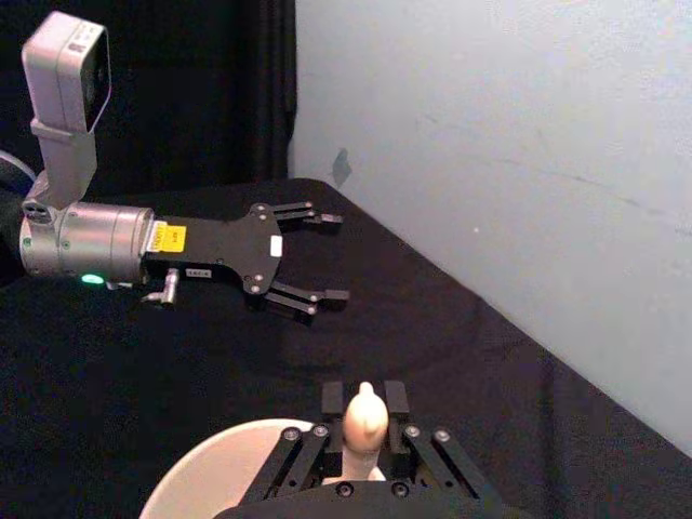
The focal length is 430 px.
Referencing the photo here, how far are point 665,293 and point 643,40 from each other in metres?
0.204

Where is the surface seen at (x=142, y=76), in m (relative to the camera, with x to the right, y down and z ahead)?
(-0.365, -0.333, 0.765)

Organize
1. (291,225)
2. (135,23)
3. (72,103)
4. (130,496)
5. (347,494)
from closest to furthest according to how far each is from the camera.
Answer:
(347,494) → (72,103) → (130,496) → (291,225) → (135,23)

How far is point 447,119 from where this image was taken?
1.735 feet

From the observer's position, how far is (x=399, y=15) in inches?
22.24

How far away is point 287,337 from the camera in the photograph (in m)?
0.434

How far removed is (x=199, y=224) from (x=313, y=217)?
0.091 m

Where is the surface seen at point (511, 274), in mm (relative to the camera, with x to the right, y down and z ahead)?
(192, 16, 485)

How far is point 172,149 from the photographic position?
84.7 centimetres

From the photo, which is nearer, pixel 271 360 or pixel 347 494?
pixel 347 494

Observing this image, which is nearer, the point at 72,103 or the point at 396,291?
the point at 72,103

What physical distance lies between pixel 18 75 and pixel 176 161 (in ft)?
0.908

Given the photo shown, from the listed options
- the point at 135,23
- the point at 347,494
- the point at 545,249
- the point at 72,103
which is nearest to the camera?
the point at 347,494

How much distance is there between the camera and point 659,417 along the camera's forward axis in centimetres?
37.2

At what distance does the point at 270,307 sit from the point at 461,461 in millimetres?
207

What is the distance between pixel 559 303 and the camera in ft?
1.436

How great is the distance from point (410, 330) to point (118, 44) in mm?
695

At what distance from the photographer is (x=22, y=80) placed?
691 millimetres

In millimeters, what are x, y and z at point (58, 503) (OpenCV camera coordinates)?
(-182, 156, 271)

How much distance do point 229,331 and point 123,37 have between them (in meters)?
0.602

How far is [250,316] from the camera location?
1.502 ft

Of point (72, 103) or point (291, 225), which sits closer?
point (72, 103)

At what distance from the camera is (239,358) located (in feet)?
1.323
